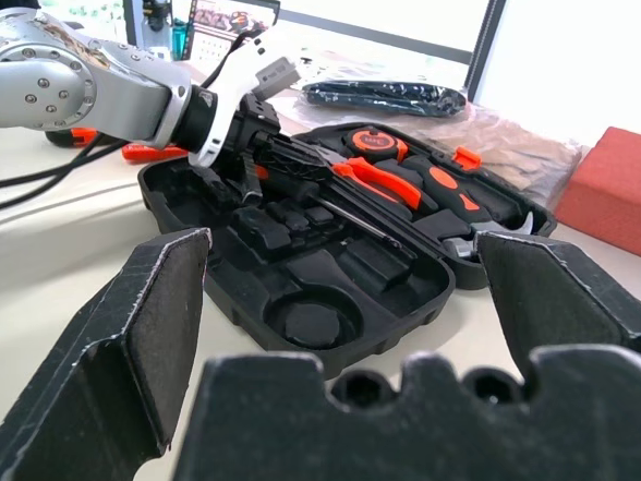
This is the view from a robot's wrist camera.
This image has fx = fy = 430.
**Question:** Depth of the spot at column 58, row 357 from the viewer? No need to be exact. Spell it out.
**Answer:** Six centimetres

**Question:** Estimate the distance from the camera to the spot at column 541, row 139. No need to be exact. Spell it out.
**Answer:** Fifty-three centimetres

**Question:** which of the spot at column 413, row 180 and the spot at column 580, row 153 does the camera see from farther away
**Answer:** The spot at column 580, row 153

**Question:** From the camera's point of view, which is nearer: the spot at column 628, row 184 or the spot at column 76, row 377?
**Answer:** The spot at column 76, row 377

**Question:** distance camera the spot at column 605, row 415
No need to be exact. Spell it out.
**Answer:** Five centimetres

